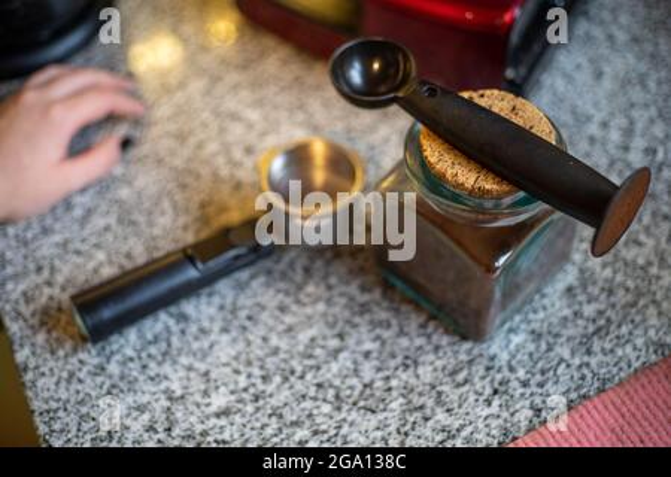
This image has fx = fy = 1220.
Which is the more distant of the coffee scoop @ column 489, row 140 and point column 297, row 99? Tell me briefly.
point column 297, row 99

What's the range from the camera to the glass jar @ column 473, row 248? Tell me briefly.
64.2 centimetres.

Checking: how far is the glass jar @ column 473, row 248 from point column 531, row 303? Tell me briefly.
Best guess: 8.2 centimetres.

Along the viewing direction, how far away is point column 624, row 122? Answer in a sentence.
Its depth is about 77.7 centimetres.

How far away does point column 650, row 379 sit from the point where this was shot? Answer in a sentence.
I'd estimate 66.9 centimetres.

